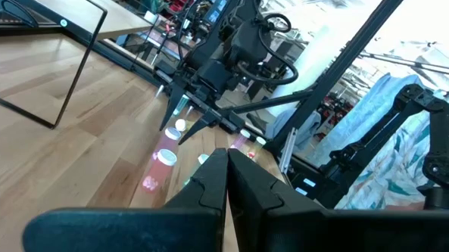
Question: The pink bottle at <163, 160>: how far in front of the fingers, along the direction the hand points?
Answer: Roughly 18.9 cm ahead of the tips.

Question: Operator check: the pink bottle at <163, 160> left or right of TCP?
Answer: Left, as far as I can tell.

